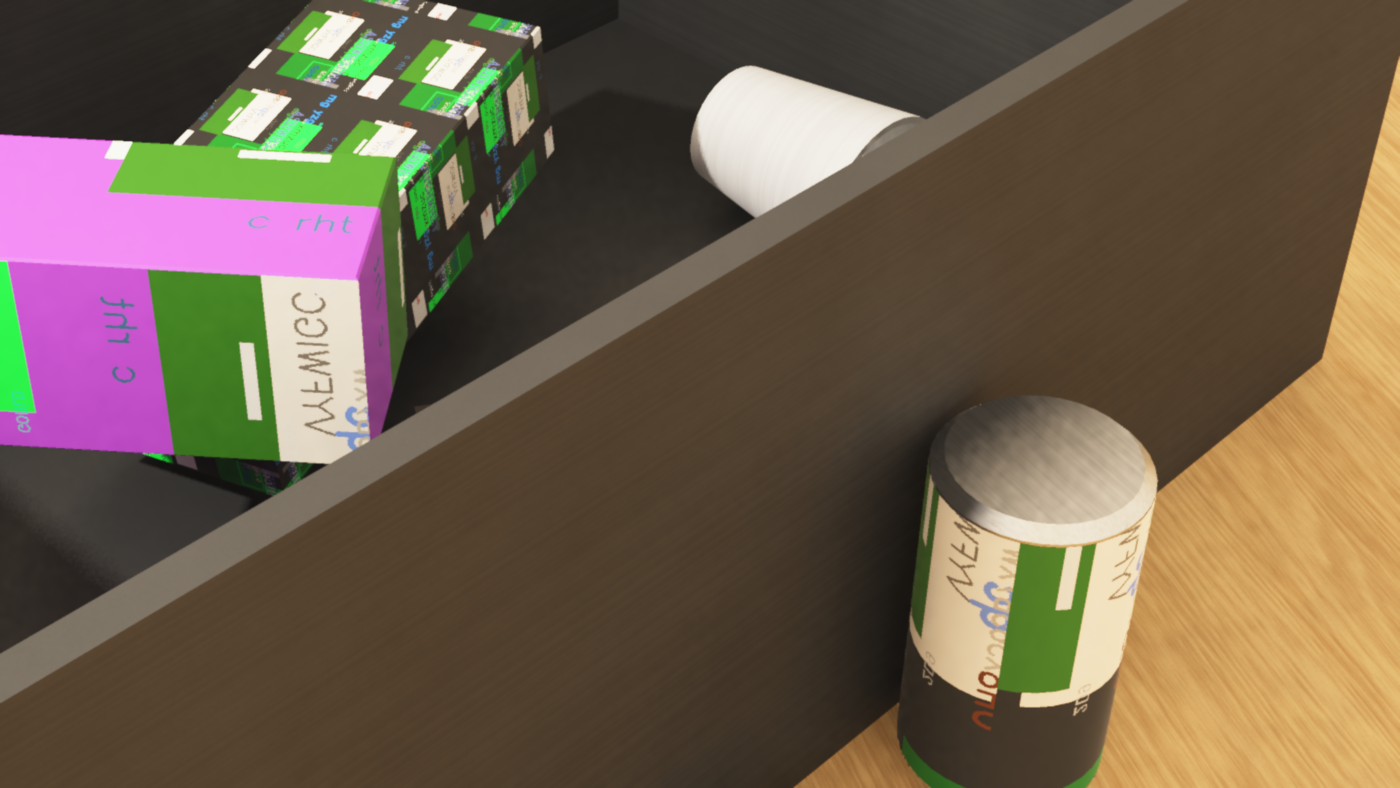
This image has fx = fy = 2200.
For this image, determine the depth of the spot at (898, 640). Report lengths in m. A rough figure will do.
Answer:
0.70 m.
please estimate depth for the spot at (698, 90)
Report lengths in m. A rough figure will do.
Answer:
1.02 m.
Which is closer: the can at (1022, 594), the spot at (1136, 628)?
Answer:
The can at (1022, 594).
Does the spot at (353, 370) or the spot at (1018, 7) sit farther from the camera?
Answer:
The spot at (1018, 7).
what is distance between the can at (1022, 594) and the spot at (898, 640)
Report lengths in m. A rough figure will do.
Answer:
0.09 m.
Give me the range from the camera to the spot at (508, 119). Report lengths in m. A rough figure will do.
Answer:
0.83 m.
Give the depth of the spot at (507, 61) relative to the camera. Report lengths in m. A rough figure will do.
Answer:
0.82 m.
